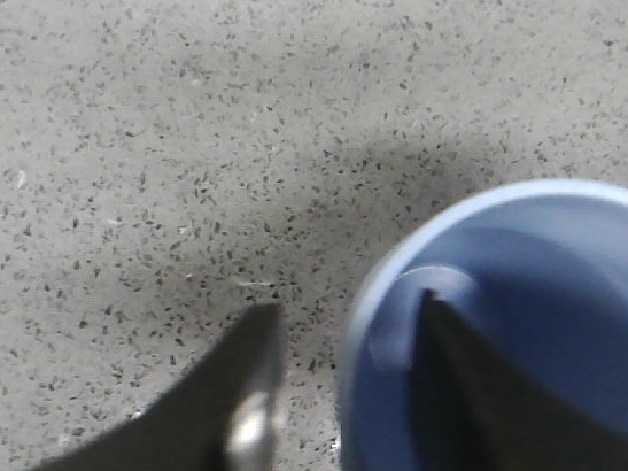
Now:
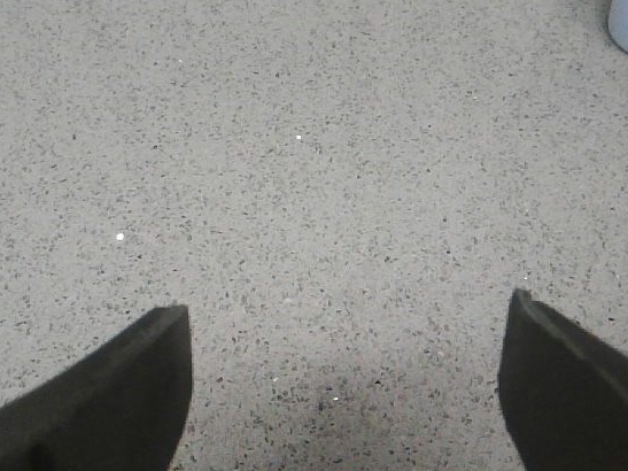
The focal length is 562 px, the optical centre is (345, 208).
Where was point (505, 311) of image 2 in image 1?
out of view
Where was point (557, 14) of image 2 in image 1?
out of view
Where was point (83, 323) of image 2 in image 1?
out of view
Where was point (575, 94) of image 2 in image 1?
out of view
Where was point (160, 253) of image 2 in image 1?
out of view
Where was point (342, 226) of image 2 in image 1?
out of view
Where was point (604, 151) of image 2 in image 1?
out of view
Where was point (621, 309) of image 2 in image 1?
out of view
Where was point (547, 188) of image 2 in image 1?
out of view
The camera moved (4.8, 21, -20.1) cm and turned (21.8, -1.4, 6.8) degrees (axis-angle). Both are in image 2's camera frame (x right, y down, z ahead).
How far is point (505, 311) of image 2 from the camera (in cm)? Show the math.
Match in image 1: out of view, so can't triangulate
Depth ≈ 28.8 cm
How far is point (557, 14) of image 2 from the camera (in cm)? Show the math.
Match in image 1: out of view, so can't triangulate
Depth ≈ 39.2 cm
